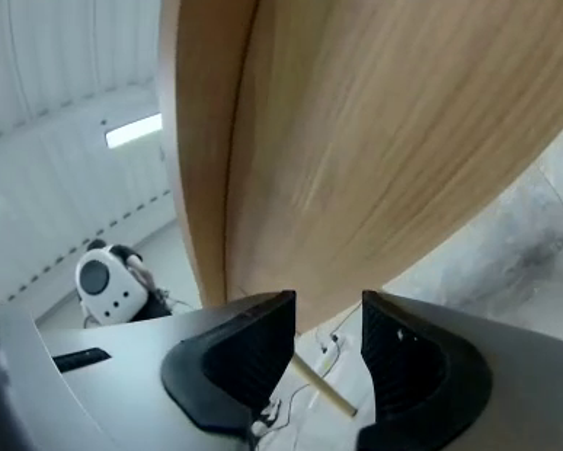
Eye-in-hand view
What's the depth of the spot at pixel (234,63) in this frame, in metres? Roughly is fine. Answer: 0.08 m
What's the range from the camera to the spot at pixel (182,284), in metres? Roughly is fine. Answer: 3.11 m
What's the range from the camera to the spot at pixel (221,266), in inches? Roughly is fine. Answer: 10 in
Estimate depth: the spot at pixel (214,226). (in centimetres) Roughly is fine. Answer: 18 cm
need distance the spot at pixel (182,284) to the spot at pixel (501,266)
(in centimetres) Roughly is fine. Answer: 342 cm
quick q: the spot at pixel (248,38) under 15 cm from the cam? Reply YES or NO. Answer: YES
